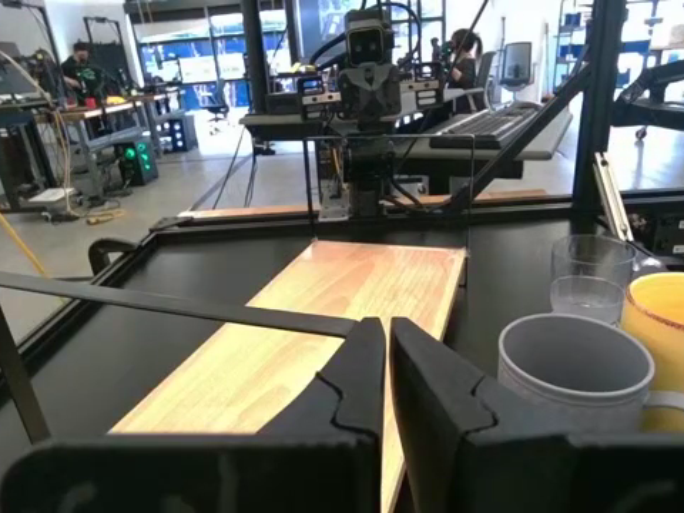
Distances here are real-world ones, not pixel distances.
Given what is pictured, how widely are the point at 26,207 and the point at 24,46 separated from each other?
4.704 ft

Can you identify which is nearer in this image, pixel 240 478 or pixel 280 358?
pixel 240 478

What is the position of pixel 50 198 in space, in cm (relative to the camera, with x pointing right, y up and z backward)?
(-237.8, 47.0, -374.8)

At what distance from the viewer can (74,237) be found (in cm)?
334.5

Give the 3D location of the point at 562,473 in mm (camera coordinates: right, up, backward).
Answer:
(18, -17, -36)

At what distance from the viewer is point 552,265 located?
1.506ft

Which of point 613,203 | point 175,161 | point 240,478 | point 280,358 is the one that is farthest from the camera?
point 175,161

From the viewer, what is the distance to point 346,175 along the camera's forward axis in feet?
2.44

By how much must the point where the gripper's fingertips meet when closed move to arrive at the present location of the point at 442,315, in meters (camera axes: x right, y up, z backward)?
(0.082, -0.034, -0.313)

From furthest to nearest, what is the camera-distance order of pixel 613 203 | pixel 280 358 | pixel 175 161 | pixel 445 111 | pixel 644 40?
pixel 175 161 > pixel 644 40 > pixel 445 111 > pixel 613 203 > pixel 280 358

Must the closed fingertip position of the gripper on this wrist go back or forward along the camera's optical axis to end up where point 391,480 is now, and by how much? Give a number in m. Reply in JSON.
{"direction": "forward", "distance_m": 0.151}

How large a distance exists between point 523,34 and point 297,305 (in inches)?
178.99

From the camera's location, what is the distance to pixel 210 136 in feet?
16.55

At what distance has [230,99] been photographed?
190.43 inches

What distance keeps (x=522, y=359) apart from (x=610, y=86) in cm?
55.4

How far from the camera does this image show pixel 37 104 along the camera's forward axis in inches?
147.30

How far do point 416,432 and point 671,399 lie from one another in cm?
24.2

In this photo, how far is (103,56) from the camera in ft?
14.08

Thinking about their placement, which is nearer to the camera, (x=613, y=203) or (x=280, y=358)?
(x=280, y=358)

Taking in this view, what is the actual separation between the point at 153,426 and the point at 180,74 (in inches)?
200.61

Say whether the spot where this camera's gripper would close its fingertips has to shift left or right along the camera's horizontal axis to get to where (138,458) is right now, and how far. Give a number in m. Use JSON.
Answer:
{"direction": "left", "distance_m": 0.026}

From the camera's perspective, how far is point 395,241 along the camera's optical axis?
713mm

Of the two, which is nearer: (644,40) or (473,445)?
(473,445)

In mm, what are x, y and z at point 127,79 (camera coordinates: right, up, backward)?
(-2090, 1729, -4488)

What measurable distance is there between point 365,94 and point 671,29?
179.48 inches

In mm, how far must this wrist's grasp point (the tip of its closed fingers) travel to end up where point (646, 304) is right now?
297

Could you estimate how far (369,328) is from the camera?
9.7cm
